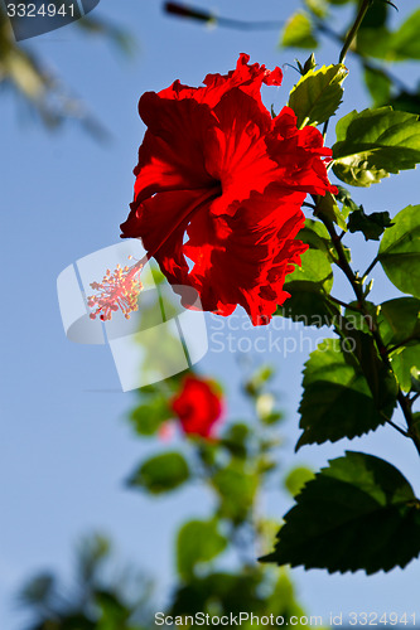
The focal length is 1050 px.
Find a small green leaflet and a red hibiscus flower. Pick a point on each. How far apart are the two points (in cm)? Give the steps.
Small green leaflet: pixel (336, 397), depth ~ 53.3 cm
Red hibiscus flower: pixel (225, 188), depth ~ 51.9 cm
Difference in the image plane ~ 11.8 cm
Depth difference = 53.3 - 51.9 = 1.4 cm
Straight-line distance = sqrt(difference in the image plane**2 + depth difference**2) = sqrt(11.8**2 + 1.4**2) = 11.9 cm
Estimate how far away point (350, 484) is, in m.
0.522
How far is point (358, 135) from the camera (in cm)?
52.4
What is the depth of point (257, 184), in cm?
50.6
